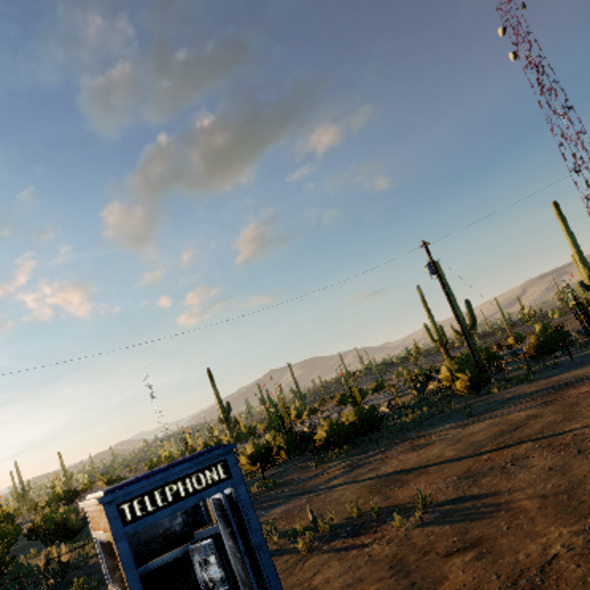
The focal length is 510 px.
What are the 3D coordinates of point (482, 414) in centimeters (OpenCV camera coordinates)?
(701, 455, 1848)

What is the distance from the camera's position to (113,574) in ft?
12.1

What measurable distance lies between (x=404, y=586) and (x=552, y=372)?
63.6 feet

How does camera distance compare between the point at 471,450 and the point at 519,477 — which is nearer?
the point at 519,477

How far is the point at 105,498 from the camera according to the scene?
3319mm

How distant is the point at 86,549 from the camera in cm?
1957

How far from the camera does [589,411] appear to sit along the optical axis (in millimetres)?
12597

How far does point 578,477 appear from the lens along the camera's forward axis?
8150 mm

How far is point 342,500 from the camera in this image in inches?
517

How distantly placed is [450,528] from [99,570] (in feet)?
42.2

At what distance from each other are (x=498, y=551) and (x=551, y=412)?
887 cm

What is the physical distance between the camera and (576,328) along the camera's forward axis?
5399 cm

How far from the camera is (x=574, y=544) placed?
5.95 m

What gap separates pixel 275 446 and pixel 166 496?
2615 cm

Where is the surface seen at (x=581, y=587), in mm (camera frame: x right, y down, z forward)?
(2992, 3081, 5046)

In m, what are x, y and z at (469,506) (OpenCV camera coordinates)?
(3.17, 3.87, 8.88)

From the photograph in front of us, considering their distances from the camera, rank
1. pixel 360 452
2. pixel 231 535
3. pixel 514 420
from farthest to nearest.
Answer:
pixel 360 452, pixel 514 420, pixel 231 535

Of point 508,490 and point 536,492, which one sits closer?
point 536,492

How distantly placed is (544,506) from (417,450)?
28.0 feet

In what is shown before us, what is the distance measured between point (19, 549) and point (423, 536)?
3278 centimetres

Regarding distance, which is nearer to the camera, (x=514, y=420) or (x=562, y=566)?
(x=562, y=566)

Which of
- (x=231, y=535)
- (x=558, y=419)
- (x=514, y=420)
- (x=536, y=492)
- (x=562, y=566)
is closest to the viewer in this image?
(x=231, y=535)

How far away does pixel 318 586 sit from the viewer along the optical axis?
7.82 m
